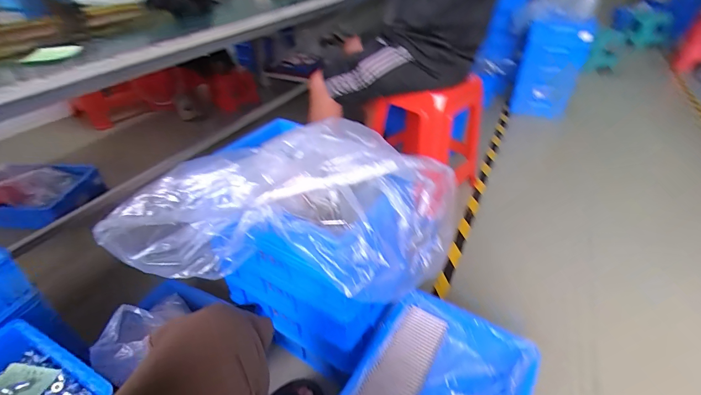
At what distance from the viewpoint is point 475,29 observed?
1.08 metres

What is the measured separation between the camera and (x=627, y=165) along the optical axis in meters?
1.86

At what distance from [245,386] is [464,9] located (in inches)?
41.90

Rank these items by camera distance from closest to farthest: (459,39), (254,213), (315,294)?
(254,213), (315,294), (459,39)

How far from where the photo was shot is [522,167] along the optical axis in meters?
2.14

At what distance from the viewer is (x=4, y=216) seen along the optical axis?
47.50 inches

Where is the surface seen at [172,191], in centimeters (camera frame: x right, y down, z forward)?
(-32.5, -1.1, 64.2)

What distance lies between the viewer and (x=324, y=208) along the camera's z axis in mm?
721

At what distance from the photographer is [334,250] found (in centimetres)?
57.1

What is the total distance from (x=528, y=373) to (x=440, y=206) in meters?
0.41

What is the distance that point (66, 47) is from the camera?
23.64 inches

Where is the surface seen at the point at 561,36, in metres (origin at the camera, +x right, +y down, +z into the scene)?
(1.068, -0.813, 1.778)

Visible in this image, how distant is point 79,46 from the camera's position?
60.7 centimetres

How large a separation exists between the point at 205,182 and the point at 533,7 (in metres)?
2.30

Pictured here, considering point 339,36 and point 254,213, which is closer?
point 254,213

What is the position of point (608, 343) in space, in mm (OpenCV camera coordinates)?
(659, 372, 897)

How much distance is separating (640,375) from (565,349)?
0.16 meters

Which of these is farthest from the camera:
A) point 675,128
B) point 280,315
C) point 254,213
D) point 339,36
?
point 339,36

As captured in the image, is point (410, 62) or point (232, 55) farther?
point (232, 55)

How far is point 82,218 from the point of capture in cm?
108.9

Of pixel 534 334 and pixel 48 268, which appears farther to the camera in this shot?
pixel 48 268

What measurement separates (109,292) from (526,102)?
7.203 feet

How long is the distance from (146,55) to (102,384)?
1.852 feet
